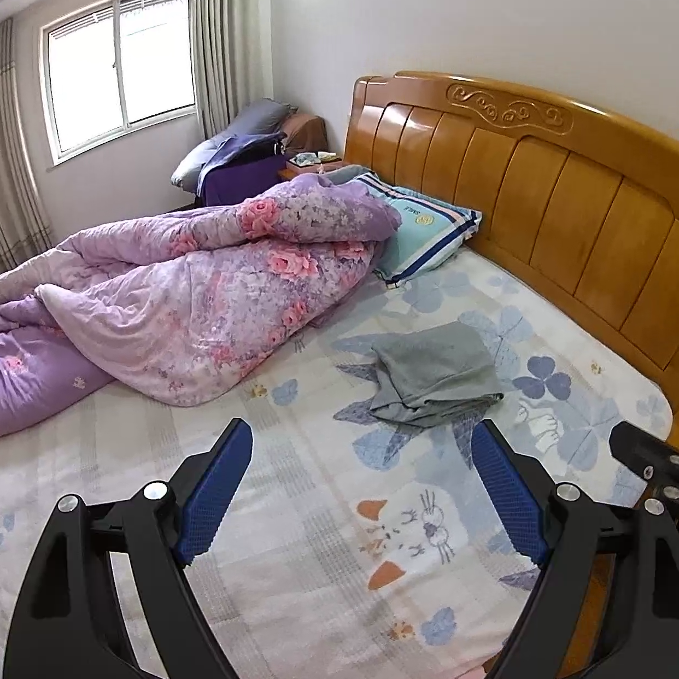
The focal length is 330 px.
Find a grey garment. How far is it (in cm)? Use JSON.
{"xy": [435, 374], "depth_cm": 64.9}
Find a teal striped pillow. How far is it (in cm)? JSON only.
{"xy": [427, 240], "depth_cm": 96.8}
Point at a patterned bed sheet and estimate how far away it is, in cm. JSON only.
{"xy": [307, 530], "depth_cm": 46.5}
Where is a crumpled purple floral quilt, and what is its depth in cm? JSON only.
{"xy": [170, 311], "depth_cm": 68.2}
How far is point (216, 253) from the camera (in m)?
0.780
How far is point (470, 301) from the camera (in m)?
0.876
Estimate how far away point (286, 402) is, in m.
0.650
